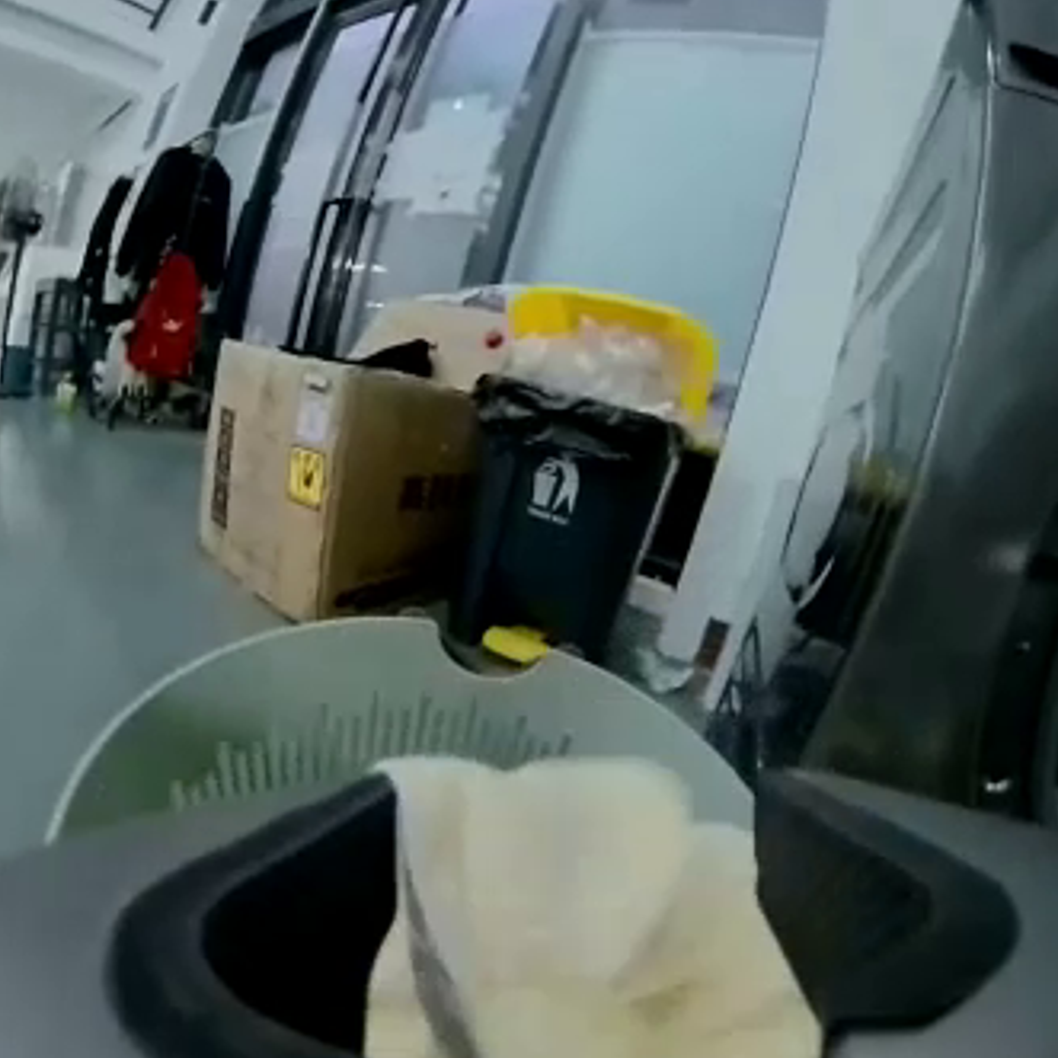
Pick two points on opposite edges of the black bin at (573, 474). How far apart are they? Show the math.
Actual span ≈ 31.8 cm
Edges: (474, 507), (648, 531)
Apparent span = √((648 − 474)² + (531 − 507)²) = 176 px
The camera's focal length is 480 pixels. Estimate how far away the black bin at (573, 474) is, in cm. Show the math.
Depth = focal length × actual span / apparent span = 480 × 31.8 / 176 = 86.7 cm
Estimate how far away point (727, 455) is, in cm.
103.6
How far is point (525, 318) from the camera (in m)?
0.855
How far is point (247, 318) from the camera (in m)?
2.062
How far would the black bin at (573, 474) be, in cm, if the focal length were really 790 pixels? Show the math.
Depth = focal length × actual span / apparent span = 790 × 31.8 / 176 = 142.7 cm
